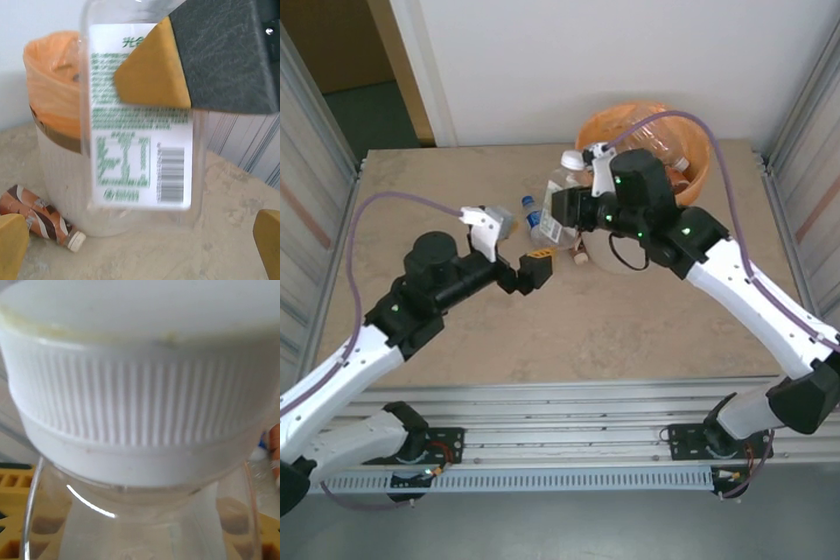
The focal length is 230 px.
State whether the brown-labelled bottle at pixel x=39, y=217 appears left or right of the gripper.
Left.
Along the gripper's pointing direction, would the brown-labelled bottle at pixel x=39, y=217 lie beyond a 100 millimetres advance?
Yep.
